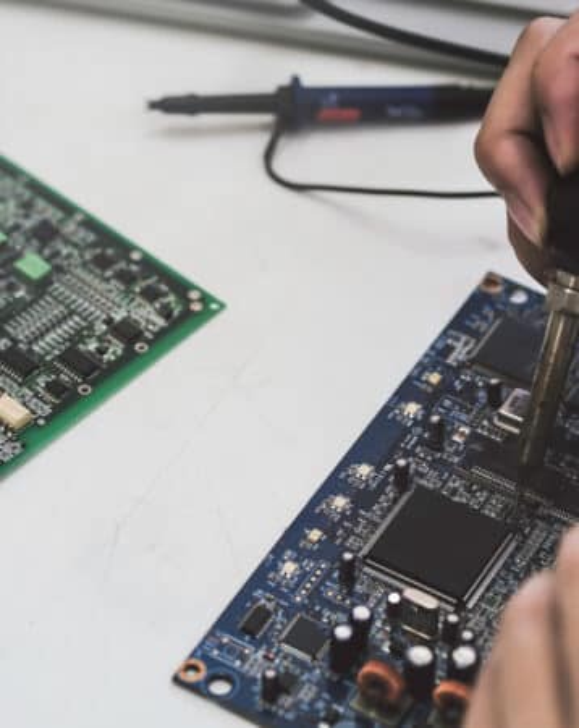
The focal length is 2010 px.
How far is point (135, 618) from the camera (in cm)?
45.8
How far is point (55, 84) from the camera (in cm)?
62.1
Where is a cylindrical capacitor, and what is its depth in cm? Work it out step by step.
Pixel: (419, 670)
Edges: (419, 644), (421, 699)
Size in pixels = √((421 − 419)² + (699 − 644)²) = 55 px
True size ≈ 1.2 cm
Depth = focal length × true size / size in pixels = 2010 × 1.2 / 55 = 43.9 cm
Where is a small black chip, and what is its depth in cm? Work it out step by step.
Pixel: (439, 546)
Edges: (372, 542), (503, 549)
Size in pixels = √((503 − 372)² + (549 − 542)²) = 131 px
True size ≈ 3.0 cm
Depth = focal length × true size / size in pixels = 2010 × 3.0 / 131 = 46.0 cm
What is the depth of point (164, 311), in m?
0.53
